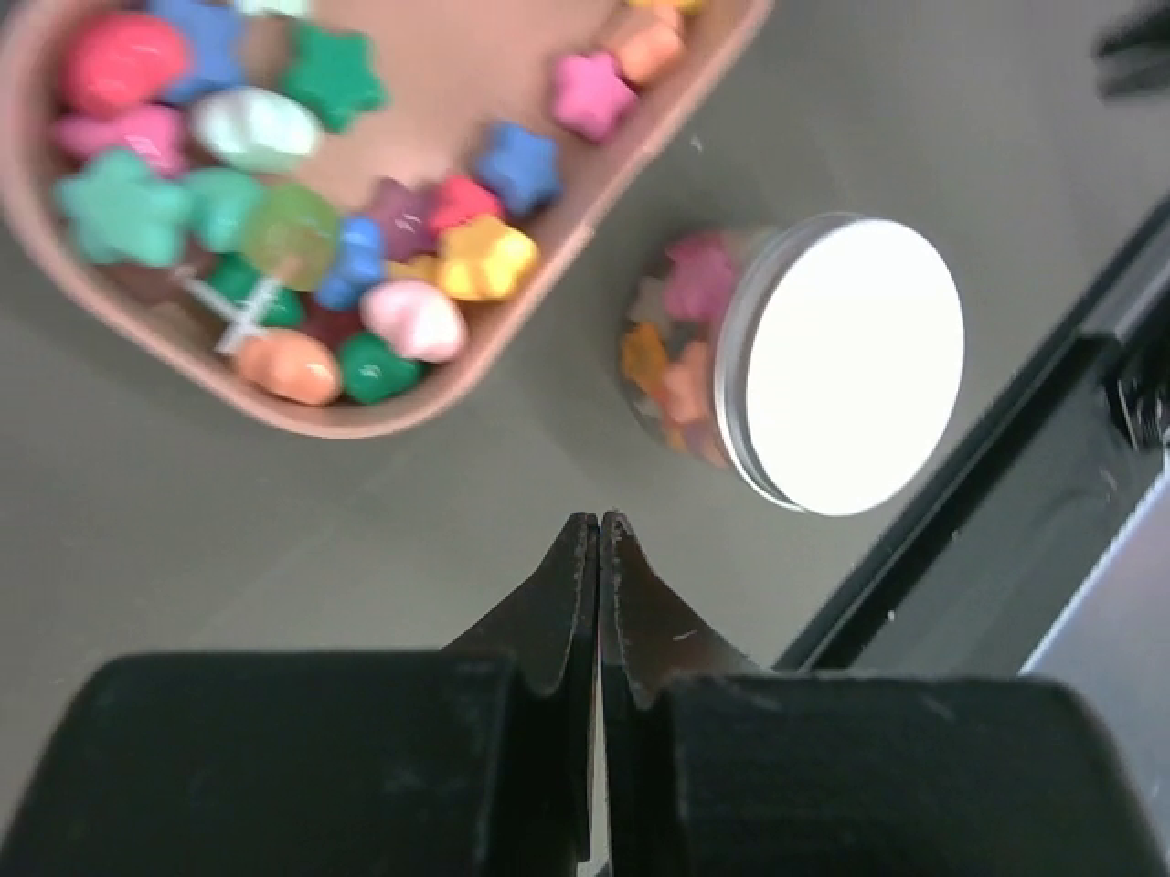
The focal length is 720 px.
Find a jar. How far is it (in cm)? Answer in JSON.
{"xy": [794, 355], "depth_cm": 18.4}
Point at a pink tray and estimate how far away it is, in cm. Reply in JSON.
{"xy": [465, 64], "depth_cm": 18.7}
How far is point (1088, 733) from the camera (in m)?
0.032
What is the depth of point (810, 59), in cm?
24.8
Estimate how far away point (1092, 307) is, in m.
0.372
